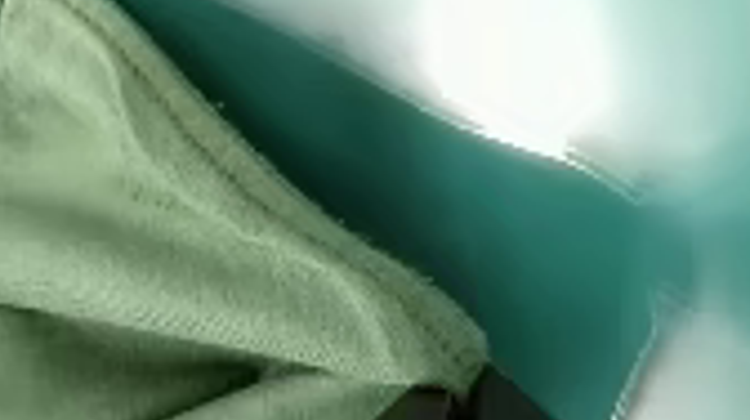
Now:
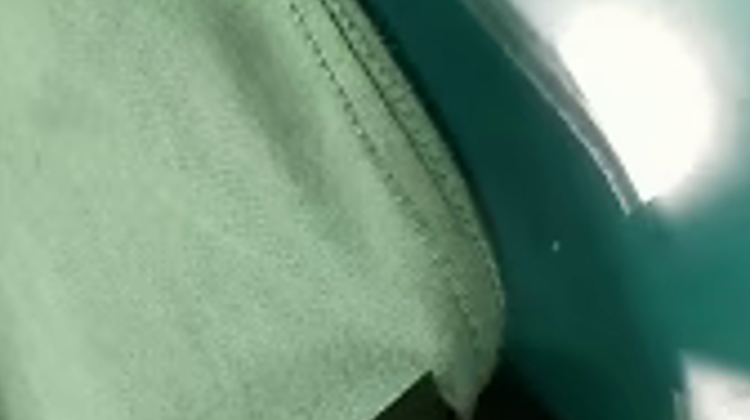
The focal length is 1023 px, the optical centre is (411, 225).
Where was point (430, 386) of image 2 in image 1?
on the gripper
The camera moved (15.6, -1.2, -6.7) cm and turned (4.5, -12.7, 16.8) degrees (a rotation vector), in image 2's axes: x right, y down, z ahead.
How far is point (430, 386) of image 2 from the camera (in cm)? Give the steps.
In image 1: it moves with the camera, so can't triangulate
Depth by eye ≈ 15.3 cm
